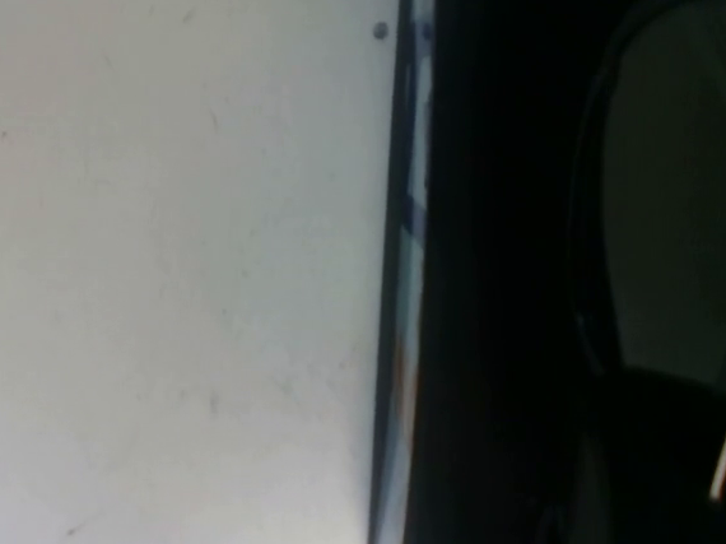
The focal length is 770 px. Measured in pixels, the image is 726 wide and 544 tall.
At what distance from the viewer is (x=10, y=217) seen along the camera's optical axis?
0.167 metres

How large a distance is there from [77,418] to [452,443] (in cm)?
8.8

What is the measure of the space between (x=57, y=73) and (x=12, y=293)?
0.159 feet

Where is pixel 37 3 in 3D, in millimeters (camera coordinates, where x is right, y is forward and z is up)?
(-66, 160, 55)

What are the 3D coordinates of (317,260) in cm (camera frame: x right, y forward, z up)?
(-1.0, 17.1, 0.3)

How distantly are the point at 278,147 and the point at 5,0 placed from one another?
2.43 inches

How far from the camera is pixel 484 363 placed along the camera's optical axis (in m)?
0.141

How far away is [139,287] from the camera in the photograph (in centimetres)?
17.0

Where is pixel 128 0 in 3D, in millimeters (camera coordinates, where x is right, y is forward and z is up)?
(-48, 161, 55)

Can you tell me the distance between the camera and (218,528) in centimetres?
18.2

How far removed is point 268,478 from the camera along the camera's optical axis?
180 millimetres

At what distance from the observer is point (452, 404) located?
0.143 meters

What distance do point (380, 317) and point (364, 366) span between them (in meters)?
0.012

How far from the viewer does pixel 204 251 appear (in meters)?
0.170

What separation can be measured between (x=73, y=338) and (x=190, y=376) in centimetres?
2.7

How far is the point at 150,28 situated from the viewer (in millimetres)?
162

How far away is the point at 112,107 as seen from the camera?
6.45 inches
